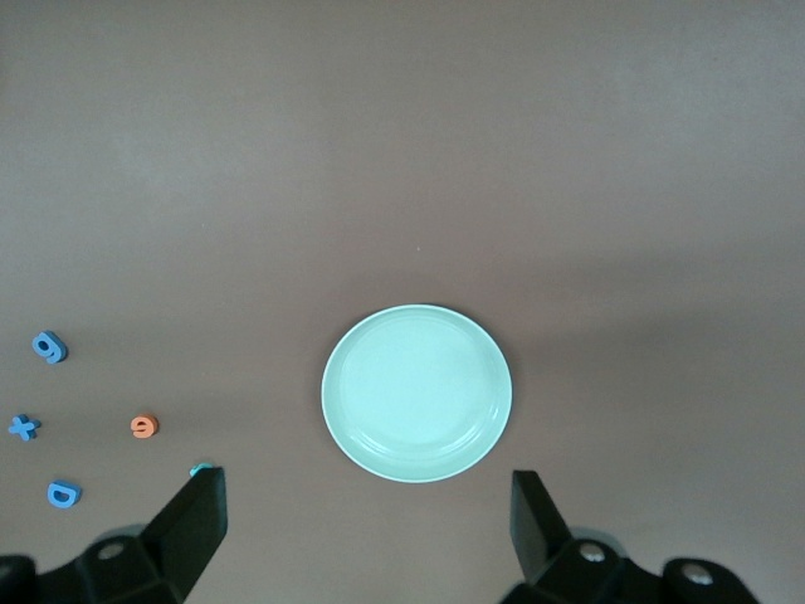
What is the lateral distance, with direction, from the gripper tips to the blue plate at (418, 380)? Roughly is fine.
Close to 3 cm to the right.
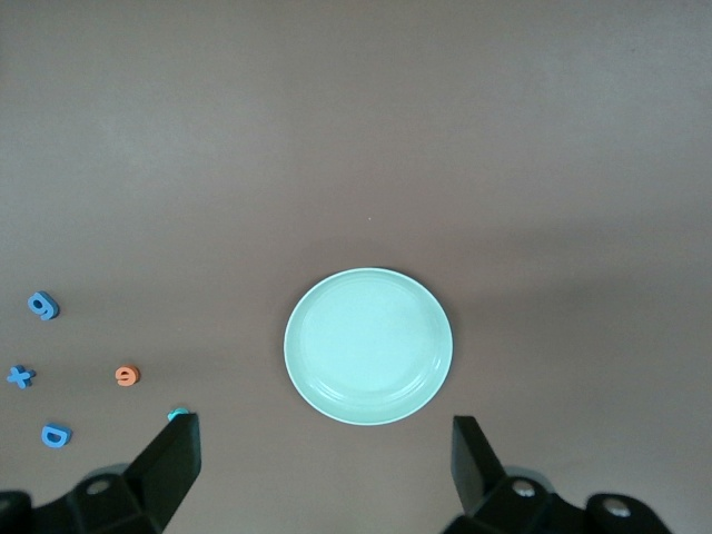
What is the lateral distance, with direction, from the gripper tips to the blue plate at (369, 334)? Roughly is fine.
Close to 3 cm to the right.
